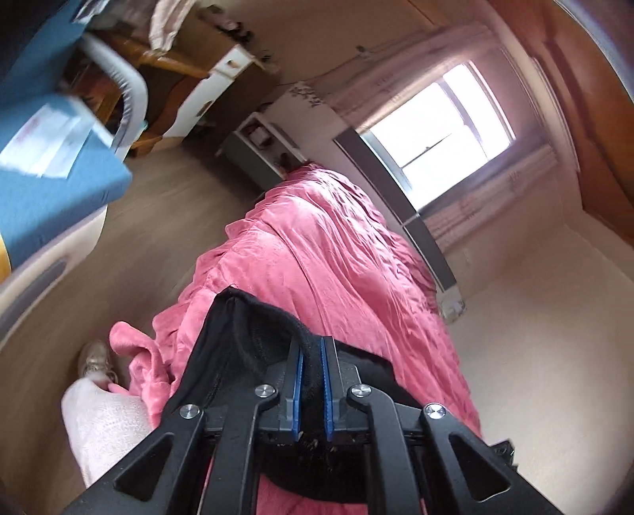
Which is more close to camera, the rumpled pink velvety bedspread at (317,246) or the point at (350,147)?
The rumpled pink velvety bedspread at (317,246), by the look of it.
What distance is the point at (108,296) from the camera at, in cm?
Maybe 53.4 centimeters.
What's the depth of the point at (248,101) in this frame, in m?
Close to 1.474 meters.
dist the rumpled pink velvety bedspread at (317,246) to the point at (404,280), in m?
~0.834 meters
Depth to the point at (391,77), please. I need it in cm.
About 132.9 centimeters.
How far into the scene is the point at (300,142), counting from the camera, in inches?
Somewhere near 65.3 inches.
